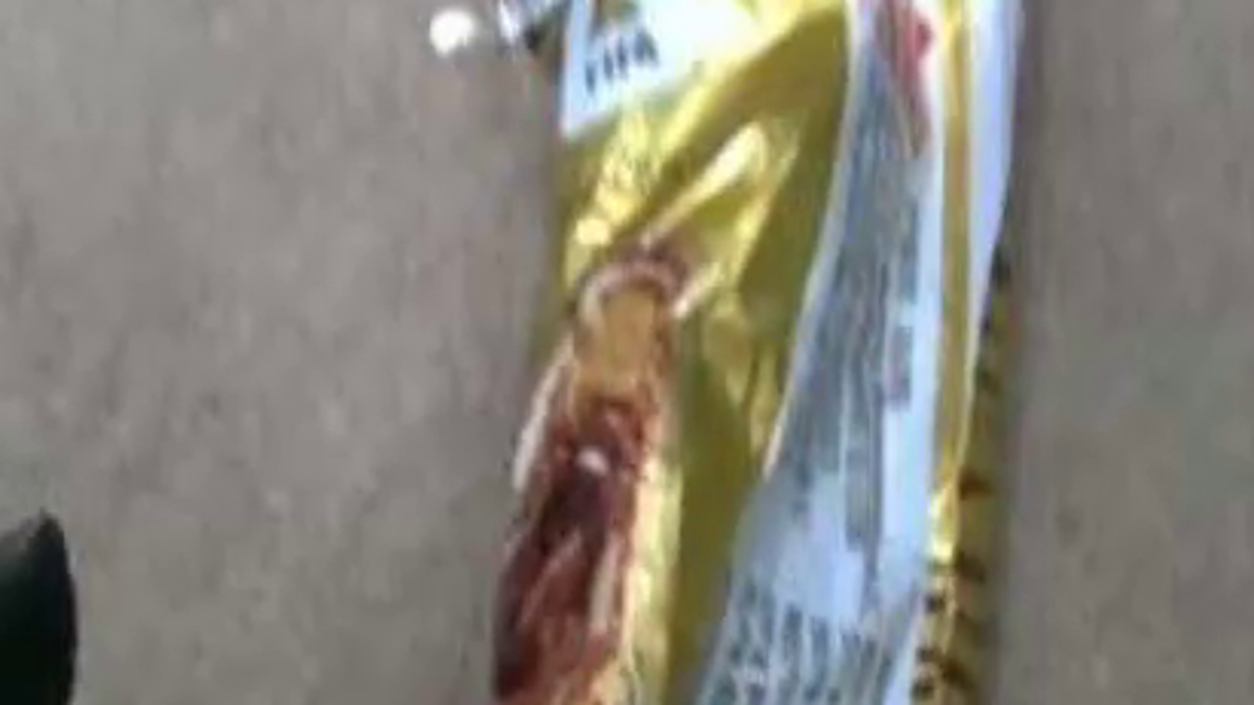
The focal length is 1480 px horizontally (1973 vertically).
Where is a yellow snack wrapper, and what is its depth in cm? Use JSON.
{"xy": [712, 685], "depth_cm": 13.8}
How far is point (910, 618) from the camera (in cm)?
15.1
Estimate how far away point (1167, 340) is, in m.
0.18
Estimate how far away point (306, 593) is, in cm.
17.3
